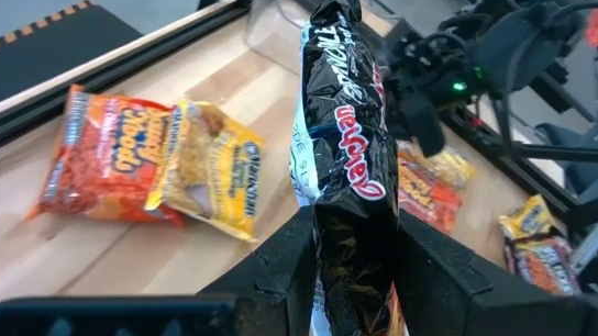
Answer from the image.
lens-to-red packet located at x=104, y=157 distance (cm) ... 33
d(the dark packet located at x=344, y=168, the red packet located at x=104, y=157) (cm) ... 30
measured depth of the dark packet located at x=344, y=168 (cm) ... 10
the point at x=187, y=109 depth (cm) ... 38
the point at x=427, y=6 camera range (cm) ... 297
